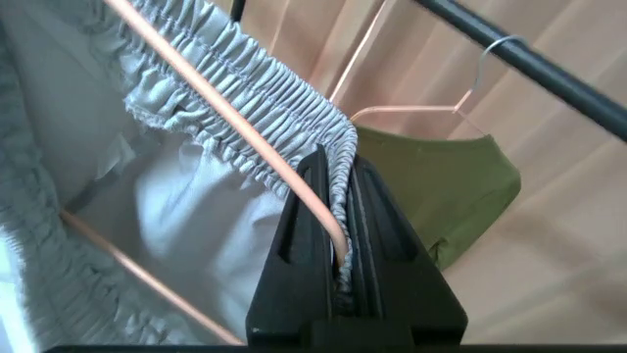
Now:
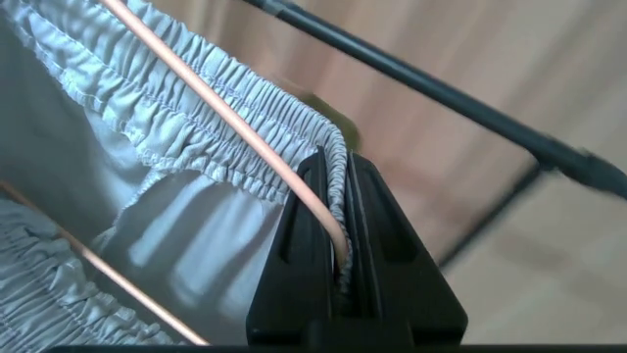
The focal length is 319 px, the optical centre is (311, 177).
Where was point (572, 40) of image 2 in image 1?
out of view
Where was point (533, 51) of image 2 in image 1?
out of view
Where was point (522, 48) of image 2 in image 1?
out of view
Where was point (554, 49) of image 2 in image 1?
out of view
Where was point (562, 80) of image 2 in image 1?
out of view
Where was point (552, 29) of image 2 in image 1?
out of view
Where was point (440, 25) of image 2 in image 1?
out of view
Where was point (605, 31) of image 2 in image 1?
out of view
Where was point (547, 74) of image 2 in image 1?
out of view
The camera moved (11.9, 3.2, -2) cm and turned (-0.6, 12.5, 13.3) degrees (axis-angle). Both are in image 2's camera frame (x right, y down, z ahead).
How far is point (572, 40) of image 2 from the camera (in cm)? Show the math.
Same point in image 1: out of view, so can't triangulate
Estimated depth: about 55.3 cm
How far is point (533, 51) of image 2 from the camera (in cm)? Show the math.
Same point in image 1: out of view, so can't triangulate
Estimated depth: about 57.1 cm
